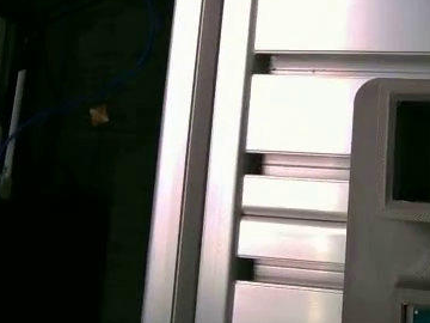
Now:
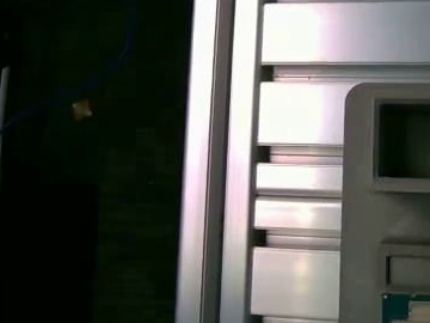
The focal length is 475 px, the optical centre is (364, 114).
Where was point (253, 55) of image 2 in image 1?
[246, 42]
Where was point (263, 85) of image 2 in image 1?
[255, 78]
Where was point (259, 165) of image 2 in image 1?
[247, 177]
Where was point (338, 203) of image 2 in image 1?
[343, 230]
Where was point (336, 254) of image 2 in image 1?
[339, 295]
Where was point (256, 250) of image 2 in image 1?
[238, 284]
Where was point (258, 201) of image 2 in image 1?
[244, 222]
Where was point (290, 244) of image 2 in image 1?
[283, 278]
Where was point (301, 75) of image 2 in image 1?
[304, 68]
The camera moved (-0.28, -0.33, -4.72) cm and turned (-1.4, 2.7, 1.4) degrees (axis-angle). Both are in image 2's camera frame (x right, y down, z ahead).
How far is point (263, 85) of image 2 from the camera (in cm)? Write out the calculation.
Match in image 1: (255, 78)
Lens distortion: small
With the camera's turn undone = (255, 78) rotated by (1.4, -2.7, -1.4) degrees = (230, 69)
Shift in x = 230 - 263 = -33 px
Pixels from centre = 230 - 364 = -134 px
Depth = (focal length · move right - pixels from centre · move ahead) / shift = (475 · (-0.28) - (-134) · (-4.72)) / (-33) = (-133 - 632.48) / (-33) = -765.48 / (-33) = 23.2 cm
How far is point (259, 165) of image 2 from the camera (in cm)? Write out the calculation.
Match in image 1: (247, 177)
Lens distortion: small
With the camera's turn undone = (247, 177) rotated by (1.4, -2.7, -1.4) degrees = (225, 169)
Shift in x = 225 - 259 = -34 px
Pixels from centre = 225 - 364 = -139 px
Depth = (focal length · move right - pixels from centre · move ahead) / shift = (475 · (-0.28) - (-139) · (-4.72)) / (-34) = (-133 - 656.08) / (-34) = -789.08 / (-34) = 23.2 cm
